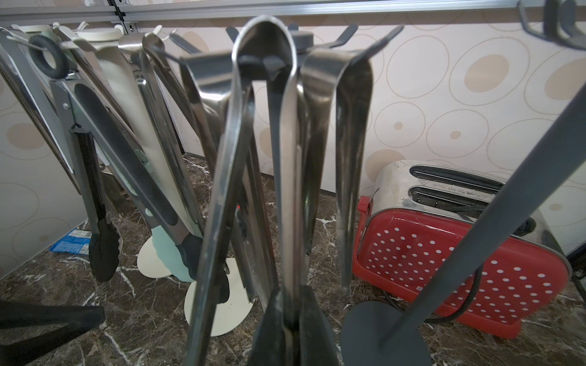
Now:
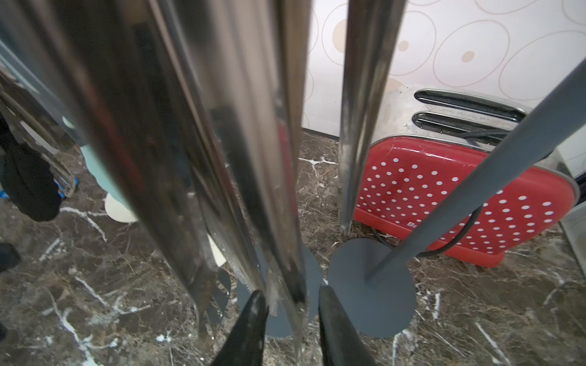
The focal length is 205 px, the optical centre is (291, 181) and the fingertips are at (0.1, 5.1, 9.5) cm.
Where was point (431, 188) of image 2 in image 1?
[432, 256]
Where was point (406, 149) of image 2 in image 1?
[405, 220]
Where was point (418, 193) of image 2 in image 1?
[421, 259]
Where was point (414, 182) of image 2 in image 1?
[415, 249]
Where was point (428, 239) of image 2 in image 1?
[432, 305]
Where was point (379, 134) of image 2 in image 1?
[380, 205]
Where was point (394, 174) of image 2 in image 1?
[397, 241]
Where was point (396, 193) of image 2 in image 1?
[401, 258]
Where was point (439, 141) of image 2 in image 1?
[433, 214]
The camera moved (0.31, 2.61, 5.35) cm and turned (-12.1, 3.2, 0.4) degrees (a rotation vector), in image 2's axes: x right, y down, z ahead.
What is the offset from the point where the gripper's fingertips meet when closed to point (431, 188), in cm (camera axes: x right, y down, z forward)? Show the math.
Match in image 1: (432, 256)
Lens distortion: small
With the camera's turn undone = (432, 256) rotated by (12.1, -3.2, -0.4) degrees = (410, 207)
Disparity in x = 410 - 431 = -21 px
Pixels from centre = 410 - 291 = 119 px
Depth = (focal length * move right - pixels from centre * move ahead) / disparity = (205 * 0.31 - 119 * 5.35) / (-21) = (63.55 - 636.65) / (-21) = -573.1 / (-21) = 27.3 cm
Right of the camera = (x - centre x) * depth / focal length = (431 - 291) * 27.3 / 205 = 18.6 cm
Down from the camera = (y - centre y) * depth / focal length = (188 - 181) * 27.3 / 205 = 0.9 cm
Offset = (right, down, depth) - fingertips = (18.6, 0.9, 27.3) - (0.1, 5.1, 9.5) = (18.5, -4.2, 17.8) cm
Would the fingertips close on that exact spot? no
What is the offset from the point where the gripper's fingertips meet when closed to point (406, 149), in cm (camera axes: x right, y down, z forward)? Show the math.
Match in image 1: (405, 220)
Lens distortion: small, but non-square pixels can throw off triangulation
Depth: about 26.3 cm
Right of the camera: about 14.7 cm
Down from the camera: about -3.8 cm
Offset = (right, down, depth) - fingertips = (14.7, -3.8, 26.3) - (0.1, 5.1, 9.5) = (14.6, -8.9, 16.8) cm
Would the fingertips close on that exact spot? no
